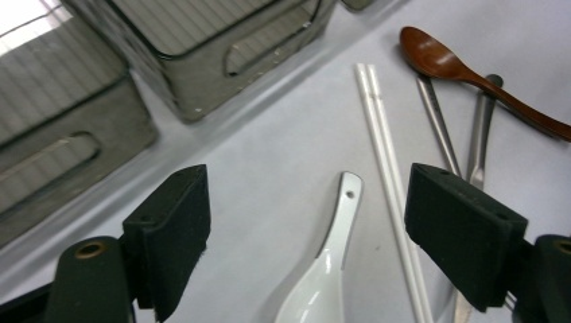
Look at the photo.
1. What is the depth value of the spot at (108, 189) in cm?
The estimated depth of the spot at (108, 189) from the camera is 18.8 cm.
2. Please compute the straight-line distance between the white spoon @ (329, 268) and the spot at (511, 144). Answer in cm.
A straight line from the white spoon @ (329, 268) to the spot at (511, 144) would be 20.1 cm long.
3. Give me the range from the camera to the white chopsticks @ (387, 175). Answer in cm.
From where the picture was taken, the white chopsticks @ (387, 175) is about 22.5 cm away.
4. Which is the far one, the spot at (511, 144) or the white spoon @ (329, 268)?
Measured from the camera, the farther of the spot at (511, 144) and the white spoon @ (329, 268) is the spot at (511, 144).
